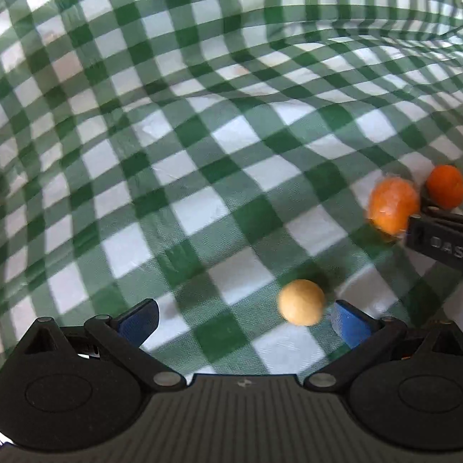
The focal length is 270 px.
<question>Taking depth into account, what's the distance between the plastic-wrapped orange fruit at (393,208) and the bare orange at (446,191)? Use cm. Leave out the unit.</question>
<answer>7.0</answer>
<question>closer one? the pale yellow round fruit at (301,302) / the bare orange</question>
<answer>pale yellow round fruit</answer>
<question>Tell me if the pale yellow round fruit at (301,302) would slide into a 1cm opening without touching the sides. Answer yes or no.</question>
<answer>no</answer>
